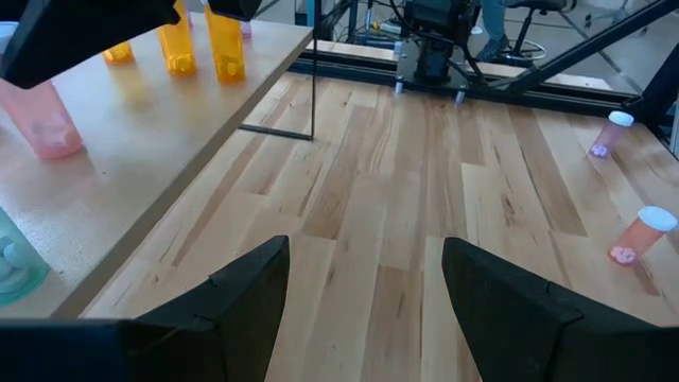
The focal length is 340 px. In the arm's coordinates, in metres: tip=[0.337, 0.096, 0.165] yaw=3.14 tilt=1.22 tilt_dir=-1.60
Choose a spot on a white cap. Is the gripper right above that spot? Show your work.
White cap: at (656, 218)
Going straight down, the gripper lands: below the picture
Gap right in the picture ~ 0.285 m
Gap up in the picture ~ 0.152 m
Picture right, in the arm's axes = (cos(yaw), sin(yaw)) = (cos(3.14), sin(3.14)) = (-1.000, 0.002)
Picture up, in the arm's axes = (-sin(yaw), cos(yaw)) = (-0.002, -1.000)
Move = gap right * picture right + gap up * picture up = 0.285 * (-1.000, 0.002) + 0.152 * (-0.002, -1.000) = (-0.285, -0.151) m
Target = tip + move = (0.337, 0.096) + (-0.285, -0.151) = (0.052, -0.055) m
Length of the move = sqrt((-0.285)**2 + (-0.151)**2) = 0.323 m
Lined up (within 0.02 m)? 0.323 >= 0.02, so no
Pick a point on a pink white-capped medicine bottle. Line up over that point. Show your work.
Pink white-capped medicine bottle: at (34, 107)
Going straight down, the gripper lands: below the picture
Gap right in the picture ~ -0.168 m
Gap up in the picture ~ 0.092 m
Picture right, in the arm's axes = (cos(yaw), sin(yaw)) = (cos(3.14), sin(3.14)) = (-1.000, 0.002)
Picture up, in the arm's axes = (-sin(yaw), cos(yaw)) = (-0.002, -1.000)
Move = gap right * picture right + gap up * picture up = -0.168 * (-1.000, 0.002) + 0.092 * (-0.002, -1.000) = (0.168, -0.092) m
Target = tip + move = (0.337, 0.096) + (0.168, -0.092) = (0.505, 0.004) m
Length of the move = sqrt(0.168**2 + (-0.092)**2) = 0.192 m
Already lined up (within 0.02 m)? 0.192 >= 0.02, so no
